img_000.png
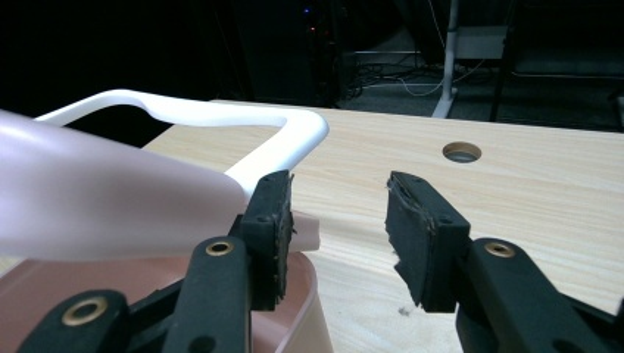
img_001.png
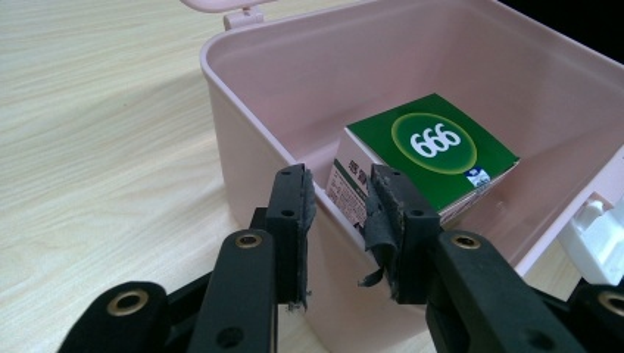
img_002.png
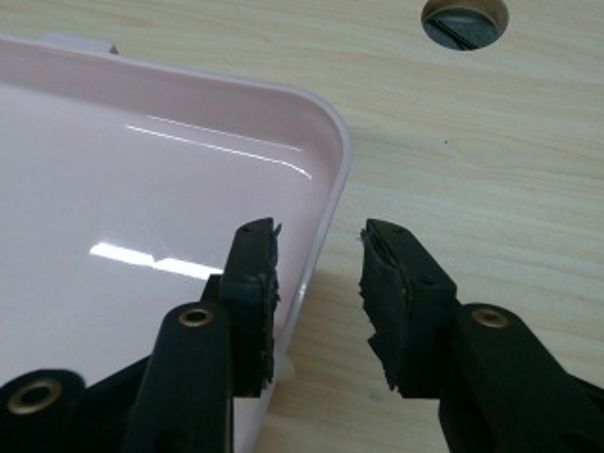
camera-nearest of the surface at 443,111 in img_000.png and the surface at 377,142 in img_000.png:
surface at 377,142 in img_000.png
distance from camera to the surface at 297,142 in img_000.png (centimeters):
15
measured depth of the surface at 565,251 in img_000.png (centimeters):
30
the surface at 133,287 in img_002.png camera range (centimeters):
18
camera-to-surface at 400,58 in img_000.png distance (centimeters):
221
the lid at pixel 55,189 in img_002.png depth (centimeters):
19
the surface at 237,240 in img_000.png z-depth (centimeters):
7
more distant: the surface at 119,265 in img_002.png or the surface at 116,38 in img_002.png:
surface at 116,38 in img_002.png
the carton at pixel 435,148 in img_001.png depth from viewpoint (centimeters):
19
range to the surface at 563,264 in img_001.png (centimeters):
25
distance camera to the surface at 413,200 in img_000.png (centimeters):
9
